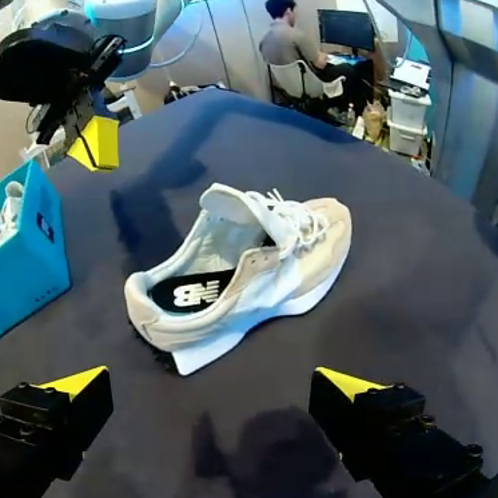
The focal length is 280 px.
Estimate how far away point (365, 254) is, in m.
0.336
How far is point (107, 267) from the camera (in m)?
0.437
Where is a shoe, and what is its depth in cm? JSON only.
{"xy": [243, 271], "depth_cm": 23.9}
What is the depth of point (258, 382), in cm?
27.5
